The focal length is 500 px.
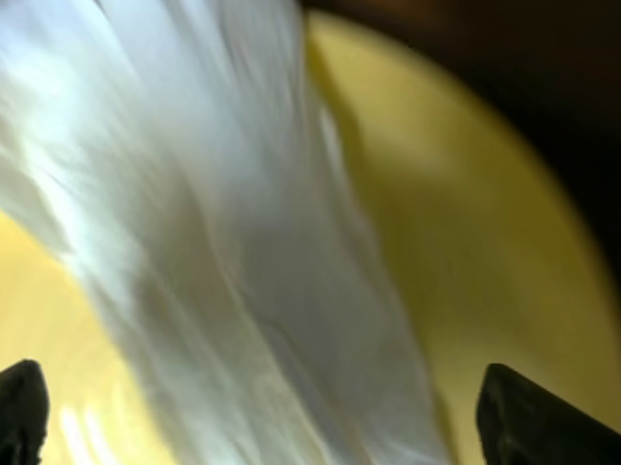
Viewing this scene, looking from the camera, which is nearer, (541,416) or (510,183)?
(541,416)

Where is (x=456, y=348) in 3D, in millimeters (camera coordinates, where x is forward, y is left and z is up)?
(126, -35, -28)

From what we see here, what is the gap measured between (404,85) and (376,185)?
0.084ft

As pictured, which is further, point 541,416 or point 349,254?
point 349,254

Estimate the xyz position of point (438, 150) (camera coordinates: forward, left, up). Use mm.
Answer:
(117, -29, 19)

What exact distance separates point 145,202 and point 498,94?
0.303 ft

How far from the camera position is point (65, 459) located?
12.2 centimetres

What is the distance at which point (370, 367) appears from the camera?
0.127 meters

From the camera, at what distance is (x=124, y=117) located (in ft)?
0.390

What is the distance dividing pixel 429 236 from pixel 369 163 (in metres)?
0.023

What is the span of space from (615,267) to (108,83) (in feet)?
0.433

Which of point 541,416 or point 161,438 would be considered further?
point 161,438

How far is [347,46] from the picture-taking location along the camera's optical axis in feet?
0.349

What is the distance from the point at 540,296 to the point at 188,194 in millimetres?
85

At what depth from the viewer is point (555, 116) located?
13.0 cm

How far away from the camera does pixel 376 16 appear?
0.128m

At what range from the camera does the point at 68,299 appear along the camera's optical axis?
122mm

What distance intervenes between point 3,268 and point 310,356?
0.266 ft

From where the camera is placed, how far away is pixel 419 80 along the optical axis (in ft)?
0.352

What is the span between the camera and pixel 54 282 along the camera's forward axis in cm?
12.2

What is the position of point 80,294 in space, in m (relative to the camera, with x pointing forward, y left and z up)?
(0.122, 0.059, -0.016)
